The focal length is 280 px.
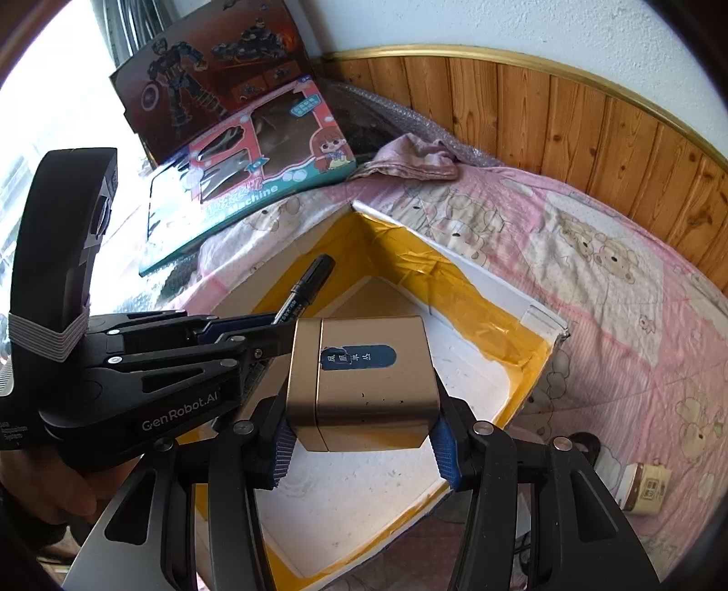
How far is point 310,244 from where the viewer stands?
263 millimetres

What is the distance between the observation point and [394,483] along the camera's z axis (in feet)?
0.72

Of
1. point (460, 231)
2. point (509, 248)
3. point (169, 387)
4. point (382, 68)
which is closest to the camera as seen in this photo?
point (169, 387)

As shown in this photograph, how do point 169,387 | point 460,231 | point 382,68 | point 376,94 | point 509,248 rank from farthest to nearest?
point 376,94, point 382,68, point 460,231, point 509,248, point 169,387

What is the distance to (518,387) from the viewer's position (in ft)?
0.67

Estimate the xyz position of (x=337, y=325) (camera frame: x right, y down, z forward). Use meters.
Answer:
(-0.009, 0.009, 0.108)

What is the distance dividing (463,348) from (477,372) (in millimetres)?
31

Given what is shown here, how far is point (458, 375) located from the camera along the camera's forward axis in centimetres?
26.6

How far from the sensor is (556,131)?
0.30 m

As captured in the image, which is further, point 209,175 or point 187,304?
point 209,175

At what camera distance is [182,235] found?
0.44 metres

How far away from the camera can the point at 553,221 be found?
1.136 feet

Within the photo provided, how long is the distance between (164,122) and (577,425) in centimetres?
91.0

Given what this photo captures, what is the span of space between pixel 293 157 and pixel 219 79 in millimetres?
319

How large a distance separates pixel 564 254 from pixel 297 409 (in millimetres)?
391

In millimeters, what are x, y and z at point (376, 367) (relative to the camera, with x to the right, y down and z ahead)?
(6, 23, 95)

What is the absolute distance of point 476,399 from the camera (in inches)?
9.72

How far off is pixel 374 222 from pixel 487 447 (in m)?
0.22

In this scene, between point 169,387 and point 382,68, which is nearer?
point 169,387

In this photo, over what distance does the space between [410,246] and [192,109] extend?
2.051ft

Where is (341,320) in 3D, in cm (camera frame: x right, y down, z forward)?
(-0.8, 0.8, 11.0)

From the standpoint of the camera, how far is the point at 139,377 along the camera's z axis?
0.240 feet

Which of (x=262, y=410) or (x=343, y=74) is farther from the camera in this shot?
(x=343, y=74)
